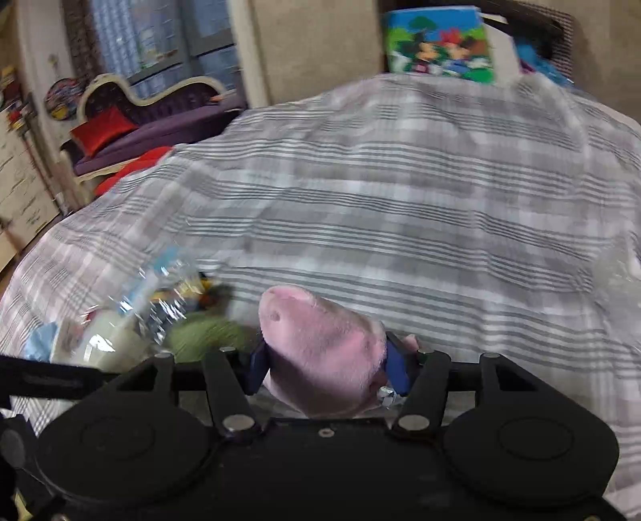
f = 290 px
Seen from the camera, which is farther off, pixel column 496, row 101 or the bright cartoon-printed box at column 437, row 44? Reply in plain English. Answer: I think the bright cartoon-printed box at column 437, row 44.
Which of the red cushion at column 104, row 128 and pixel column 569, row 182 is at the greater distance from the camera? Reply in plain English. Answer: The red cushion at column 104, row 128 lies farther out.
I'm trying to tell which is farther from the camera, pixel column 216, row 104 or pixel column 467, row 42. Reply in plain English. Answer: My answer is pixel column 216, row 104.
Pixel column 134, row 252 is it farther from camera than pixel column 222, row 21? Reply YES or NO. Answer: NO.
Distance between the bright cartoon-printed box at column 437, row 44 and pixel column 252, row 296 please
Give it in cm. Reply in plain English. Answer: They're about 67.1 cm apart.
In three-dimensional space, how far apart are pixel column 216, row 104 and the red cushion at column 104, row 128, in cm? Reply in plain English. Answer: 92.2 cm or so.
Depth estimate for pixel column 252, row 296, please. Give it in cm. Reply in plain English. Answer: Pixel column 252, row 296 sits about 28.2 cm away.
